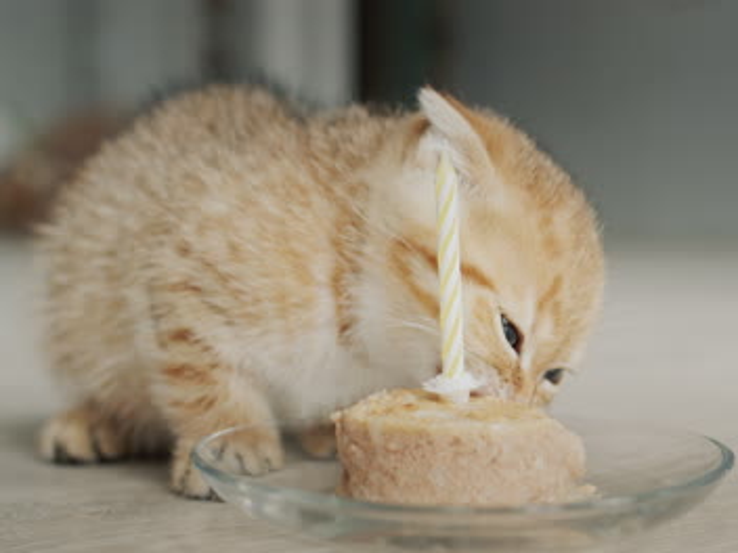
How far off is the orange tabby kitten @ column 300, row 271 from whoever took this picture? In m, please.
0.490 meters.
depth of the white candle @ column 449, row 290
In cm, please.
43.8 centimeters.
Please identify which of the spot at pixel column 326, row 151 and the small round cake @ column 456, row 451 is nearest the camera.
The small round cake @ column 456, row 451.
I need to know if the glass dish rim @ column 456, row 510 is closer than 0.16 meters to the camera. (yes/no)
No.
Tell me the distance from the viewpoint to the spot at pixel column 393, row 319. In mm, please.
477 millimeters.
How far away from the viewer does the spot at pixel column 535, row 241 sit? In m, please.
0.474 meters.
